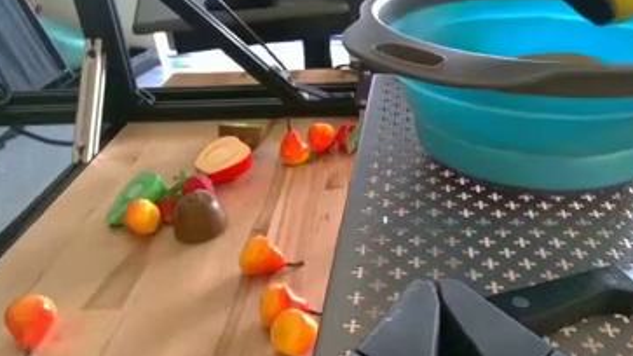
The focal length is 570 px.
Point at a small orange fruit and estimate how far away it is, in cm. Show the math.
Location: (295, 327)
Edge pixels: (283, 353), (304, 311)
Apparent size = √((304 - 283)² + (353 - 311)²) = 47 px
True size ≈ 3.0 cm
Depth = focal length · true size / apparent size = 570 · 3.0 / 47 = 36.4 cm
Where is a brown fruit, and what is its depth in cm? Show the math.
Location: (201, 219)
Edge pixels: (188, 194), (206, 239)
Apparent size = √((206 - 188)² + (239 - 194)²) = 48 px
True size ≈ 4.3 cm
Depth = focal length · true size / apparent size = 570 · 4.3 / 48 = 51.1 cm
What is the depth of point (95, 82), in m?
0.660
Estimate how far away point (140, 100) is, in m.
0.711
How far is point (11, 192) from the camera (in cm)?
218.1
